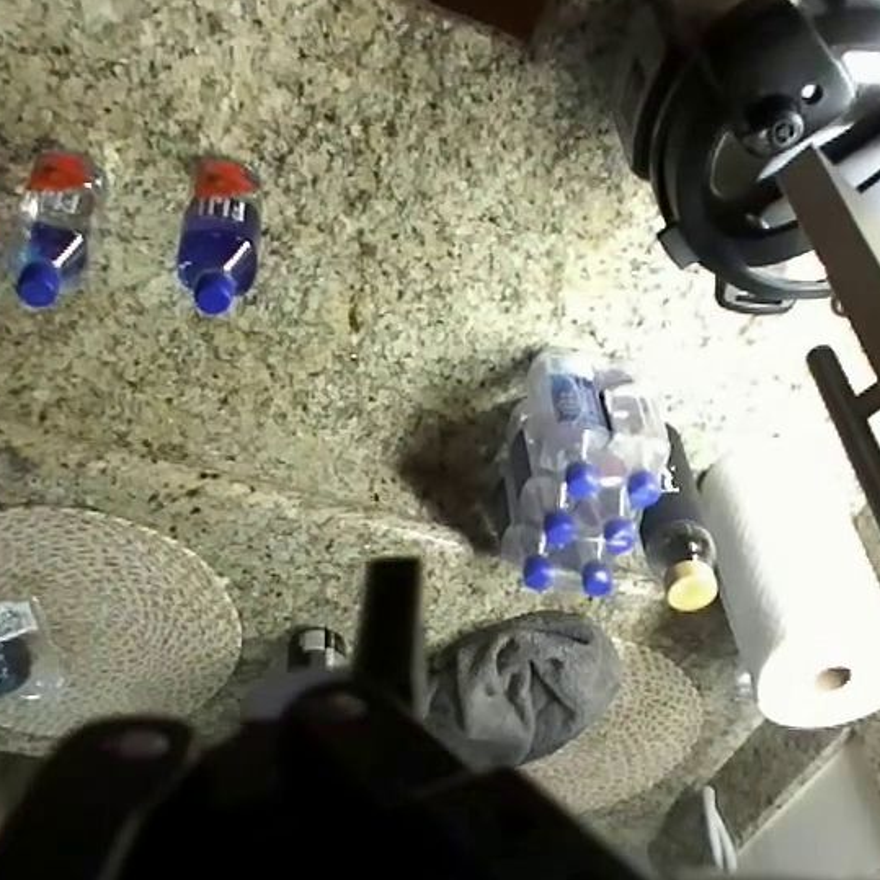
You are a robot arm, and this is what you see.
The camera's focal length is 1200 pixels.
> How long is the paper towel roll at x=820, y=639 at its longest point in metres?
Approximately 0.32 metres
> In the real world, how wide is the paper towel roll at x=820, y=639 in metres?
Approximately 0.15 metres
